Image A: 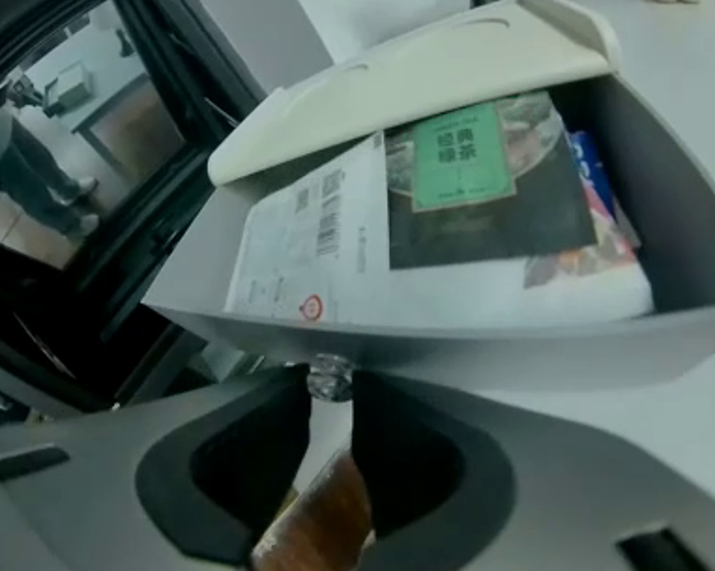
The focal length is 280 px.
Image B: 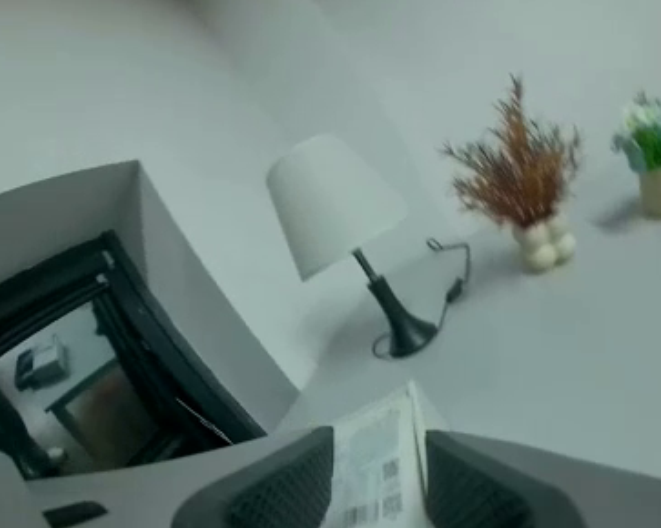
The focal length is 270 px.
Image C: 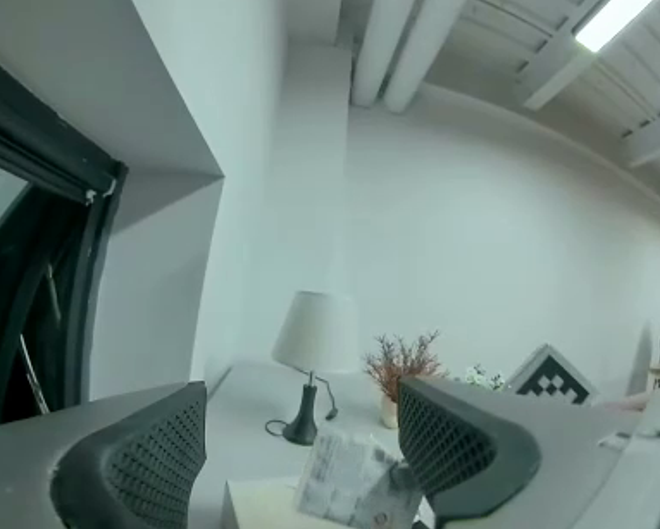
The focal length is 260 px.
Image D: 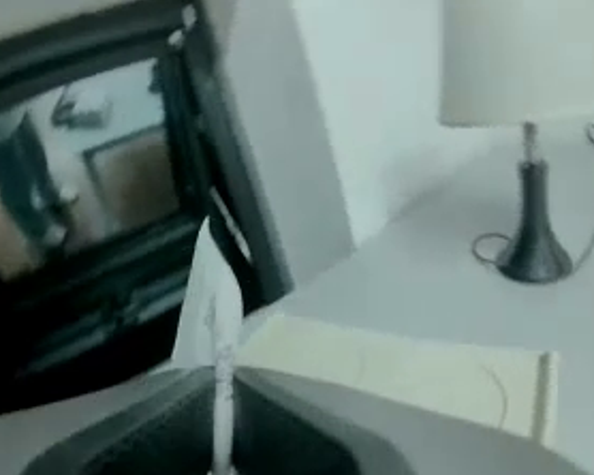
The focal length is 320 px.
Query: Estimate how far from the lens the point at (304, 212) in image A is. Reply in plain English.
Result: By my estimate, the point at (304, 212) in image A is 14.5 cm from the camera.
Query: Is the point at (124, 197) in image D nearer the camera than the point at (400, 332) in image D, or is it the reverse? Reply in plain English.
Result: Between the point at (124, 197) in image D and the point at (400, 332) in image D, the one that comes first in depth is the point at (400, 332) in image D.
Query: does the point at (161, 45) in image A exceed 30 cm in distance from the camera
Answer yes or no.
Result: Yes.
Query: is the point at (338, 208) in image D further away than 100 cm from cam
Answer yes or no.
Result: No.
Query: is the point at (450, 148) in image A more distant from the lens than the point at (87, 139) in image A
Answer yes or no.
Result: No.
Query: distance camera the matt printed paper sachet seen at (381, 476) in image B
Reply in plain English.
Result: The camera sees the matt printed paper sachet seen at (381, 476) in image B at a depth of 15.7 cm.
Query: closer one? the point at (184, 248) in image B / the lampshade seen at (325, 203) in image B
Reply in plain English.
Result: Comparing the point at (184, 248) in image B and the lampshade seen at (325, 203) in image B, the smaller distance from the camera belongs to the lampshade seen at (325, 203) in image B.
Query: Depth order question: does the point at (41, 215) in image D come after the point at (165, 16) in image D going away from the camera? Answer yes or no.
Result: Yes.
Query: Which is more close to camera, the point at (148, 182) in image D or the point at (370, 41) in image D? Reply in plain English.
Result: Out of the point at (148, 182) in image D and the point at (370, 41) in image D, closest to the camera is the point at (370, 41) in image D.
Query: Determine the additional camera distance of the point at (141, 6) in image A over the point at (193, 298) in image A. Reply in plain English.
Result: Subtracting the depth of the point at (193, 298) in image A from that of the point at (141, 6) in image A gives 18.3 cm.
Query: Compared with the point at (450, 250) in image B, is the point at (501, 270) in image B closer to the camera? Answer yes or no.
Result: Yes.
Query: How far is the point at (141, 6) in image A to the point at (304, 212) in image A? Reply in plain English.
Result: As the crow flies, the point at (141, 6) in image A to the point at (304, 212) in image A is 80.1 cm.
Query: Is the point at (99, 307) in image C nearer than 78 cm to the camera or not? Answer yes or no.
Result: Yes.
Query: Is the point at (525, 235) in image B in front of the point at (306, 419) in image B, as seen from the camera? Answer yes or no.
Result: Yes.
